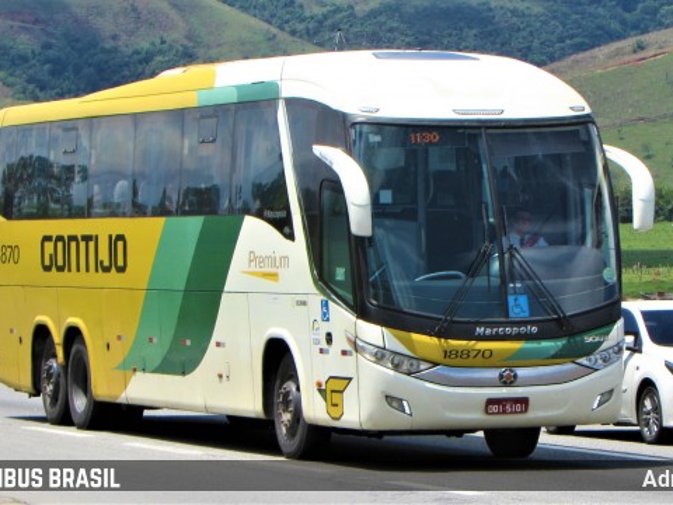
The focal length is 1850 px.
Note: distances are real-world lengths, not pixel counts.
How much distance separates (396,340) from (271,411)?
2243mm

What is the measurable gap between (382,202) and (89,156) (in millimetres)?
6275

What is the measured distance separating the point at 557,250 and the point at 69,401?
302 inches

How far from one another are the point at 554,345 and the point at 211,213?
401cm

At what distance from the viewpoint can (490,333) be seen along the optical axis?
47.9 ft

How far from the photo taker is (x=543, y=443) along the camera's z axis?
736 inches

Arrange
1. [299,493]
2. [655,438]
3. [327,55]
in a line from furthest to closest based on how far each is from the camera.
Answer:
[655,438] > [327,55] > [299,493]

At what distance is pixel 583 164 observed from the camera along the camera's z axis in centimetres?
1548

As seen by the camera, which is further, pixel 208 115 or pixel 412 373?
pixel 208 115

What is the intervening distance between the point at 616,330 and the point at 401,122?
2.49 metres

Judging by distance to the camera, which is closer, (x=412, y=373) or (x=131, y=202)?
(x=412, y=373)

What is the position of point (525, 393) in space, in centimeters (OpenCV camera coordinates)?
(151, 113, 1475)

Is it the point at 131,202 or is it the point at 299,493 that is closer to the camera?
the point at 299,493

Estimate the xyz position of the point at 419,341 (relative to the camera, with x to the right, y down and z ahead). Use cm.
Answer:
(66, 70, 1450)

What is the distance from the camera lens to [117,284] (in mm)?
19432

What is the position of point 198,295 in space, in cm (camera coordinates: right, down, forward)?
(-132, 41, 1767)

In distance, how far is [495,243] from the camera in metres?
14.8

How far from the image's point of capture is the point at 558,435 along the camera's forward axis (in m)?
20.2

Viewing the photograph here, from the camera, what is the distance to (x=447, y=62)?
621 inches

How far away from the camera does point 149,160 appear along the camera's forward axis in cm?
1872

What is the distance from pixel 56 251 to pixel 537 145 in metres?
7.44

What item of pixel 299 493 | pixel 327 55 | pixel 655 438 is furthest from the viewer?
pixel 655 438

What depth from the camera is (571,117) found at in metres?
15.5
